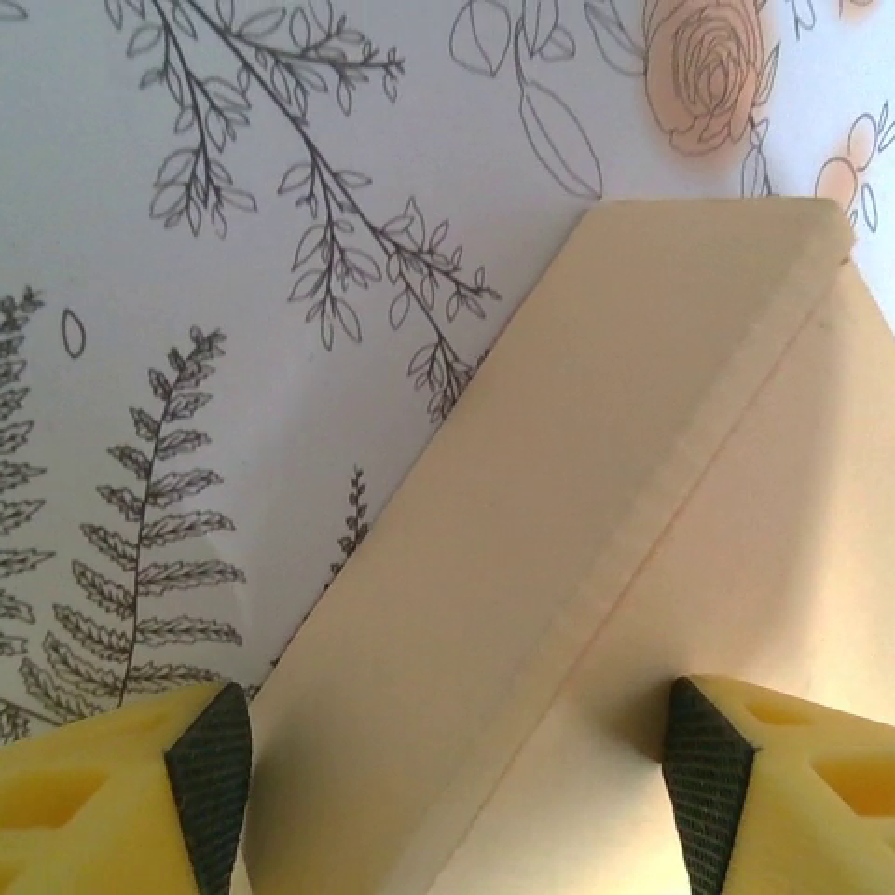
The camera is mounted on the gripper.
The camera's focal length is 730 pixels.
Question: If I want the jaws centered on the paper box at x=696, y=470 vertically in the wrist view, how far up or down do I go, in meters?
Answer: Up by 0.036 metres

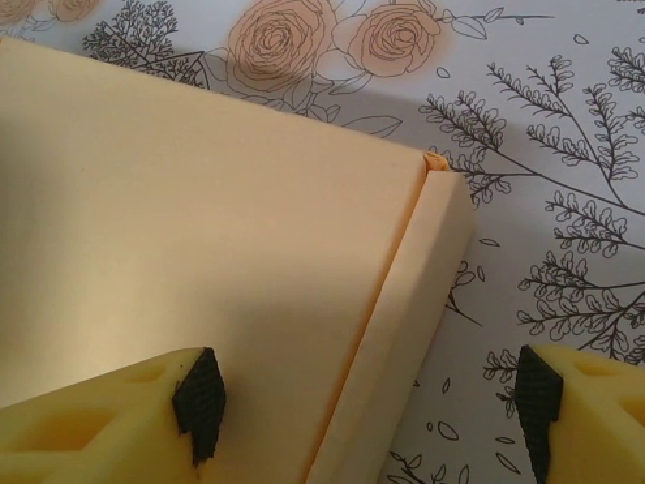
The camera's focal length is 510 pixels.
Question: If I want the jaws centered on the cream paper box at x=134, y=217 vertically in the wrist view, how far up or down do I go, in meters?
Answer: Up by 0.016 metres

